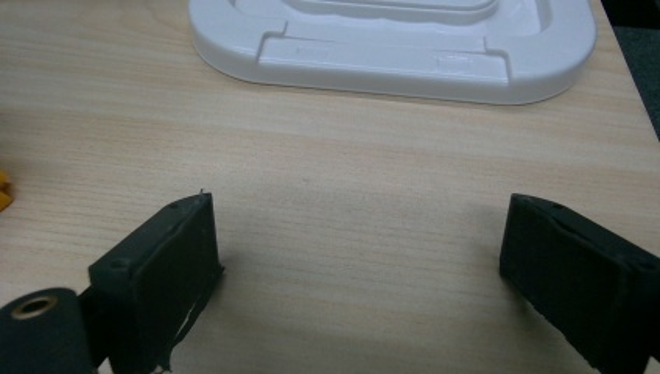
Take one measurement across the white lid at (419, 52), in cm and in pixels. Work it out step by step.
True span ≈ 14.9 cm
Opposite edges: (200, 52), (590, 52)
Span in pixels = 590 − 200 = 390 px
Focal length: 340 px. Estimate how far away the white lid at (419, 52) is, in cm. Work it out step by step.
Depth = focal length × true span ÷ span in pixels = 340 × 14.9 ÷ 390 = 13.0 cm
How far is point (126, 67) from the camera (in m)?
0.139
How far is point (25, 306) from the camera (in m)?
0.049
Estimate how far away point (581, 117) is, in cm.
12.6
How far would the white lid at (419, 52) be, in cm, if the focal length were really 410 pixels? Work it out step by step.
Depth = focal length × true span ÷ span in pixels = 410 × 14.9 ÷ 390 = 15.7 cm
